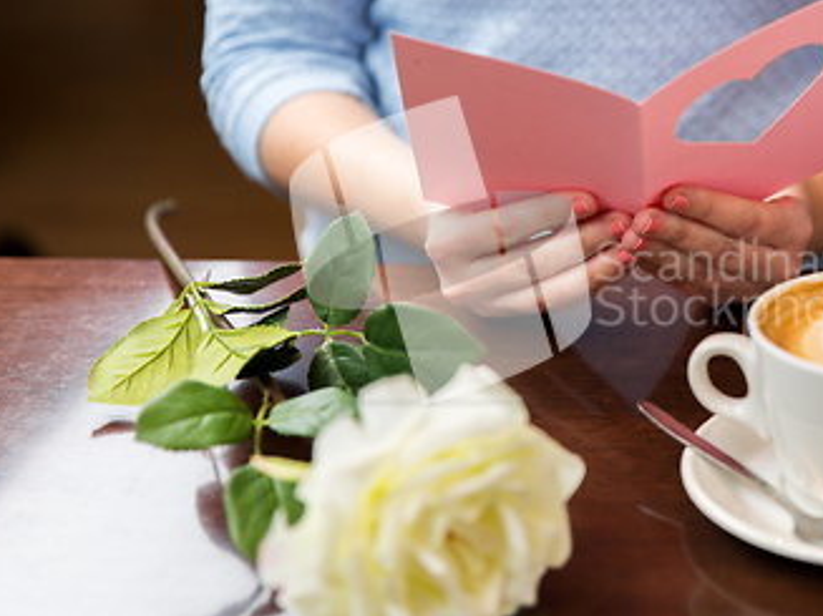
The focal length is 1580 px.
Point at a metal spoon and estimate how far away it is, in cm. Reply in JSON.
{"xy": [801, 519], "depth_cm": 61.7}
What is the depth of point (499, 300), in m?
0.826
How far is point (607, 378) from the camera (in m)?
0.760
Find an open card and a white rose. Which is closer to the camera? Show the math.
Open card: pixel (627, 129), depth ≈ 72.6 cm
White rose: pixel (424, 519), depth ≈ 53.1 cm
Compare the depths: 53.1 < 72.6
Closer to the camera: white rose
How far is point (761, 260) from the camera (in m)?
0.858
